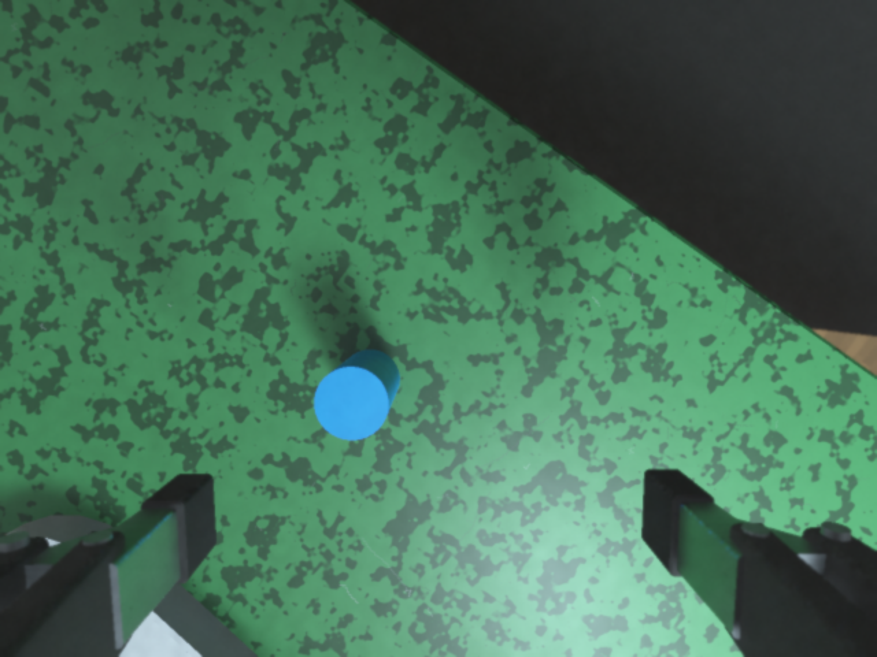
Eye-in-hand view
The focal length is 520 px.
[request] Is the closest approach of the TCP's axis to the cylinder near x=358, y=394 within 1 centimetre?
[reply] No.
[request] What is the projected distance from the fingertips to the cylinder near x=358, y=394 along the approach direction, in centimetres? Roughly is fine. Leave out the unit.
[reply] 3
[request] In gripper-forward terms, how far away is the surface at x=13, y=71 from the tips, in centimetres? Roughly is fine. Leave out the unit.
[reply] 8
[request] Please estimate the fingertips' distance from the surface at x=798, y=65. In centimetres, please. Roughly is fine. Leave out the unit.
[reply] 38
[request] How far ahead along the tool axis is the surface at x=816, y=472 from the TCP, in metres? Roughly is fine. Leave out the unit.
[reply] 0.07
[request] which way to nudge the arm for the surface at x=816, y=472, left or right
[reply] right
